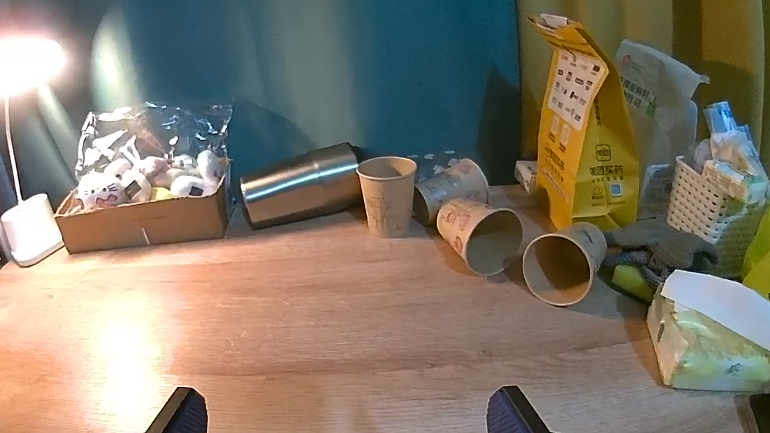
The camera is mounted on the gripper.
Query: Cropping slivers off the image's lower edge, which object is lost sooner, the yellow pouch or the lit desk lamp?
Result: the lit desk lamp
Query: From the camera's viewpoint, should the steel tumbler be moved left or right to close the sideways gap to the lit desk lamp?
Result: left
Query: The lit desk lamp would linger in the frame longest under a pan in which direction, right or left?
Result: left
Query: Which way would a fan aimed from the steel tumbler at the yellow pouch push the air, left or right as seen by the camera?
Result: right
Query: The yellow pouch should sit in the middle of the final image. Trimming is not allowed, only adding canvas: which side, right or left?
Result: right
